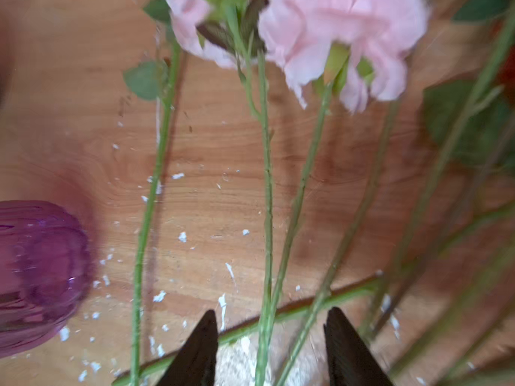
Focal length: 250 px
Copying the photo's arrangement of the purple vase @ (5, 254) and the pink bloom @ (347, 2) onto a shelf, which side would the pink bloom @ (347, 2) occupy, left or right?
Answer:
right
A horizontal line sweeps up the photo from the bottom edge. Which of the purple vase @ (5, 254) or the green stem @ (373, 185) does it touch first?
Answer:
the purple vase
If the image centre were the origin and the x-axis pointed right, would the purple vase @ (5, 254)'s x value be negative or positive?
Answer:
negative
Sorting objects by depth in ascending order, with depth measured from the camera, which comes last, the pink bloom @ (347, 2) or the green stem @ (373, 185)?
Answer:
the green stem
For an observer way out past the purple vase @ (5, 254) and the pink bloom @ (347, 2), facing the camera, which would be the background object, the pink bloom @ (347, 2) or the purple vase @ (5, 254)?
Answer:
the pink bloom
Which of the purple vase @ (5, 254) or the pink bloom @ (347, 2) would a wiper moving downward from the image's top border reach sooner?
Answer:
the pink bloom
